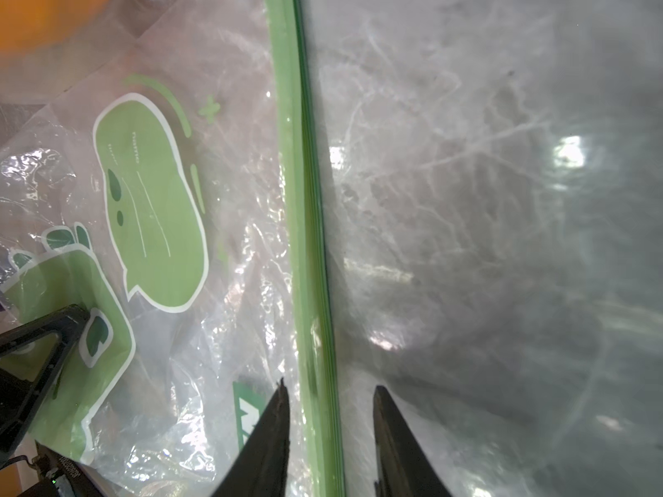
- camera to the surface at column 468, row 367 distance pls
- 8.8 centimeters
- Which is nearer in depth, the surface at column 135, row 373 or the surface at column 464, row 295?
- the surface at column 464, row 295
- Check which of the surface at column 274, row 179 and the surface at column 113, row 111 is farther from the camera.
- the surface at column 113, row 111
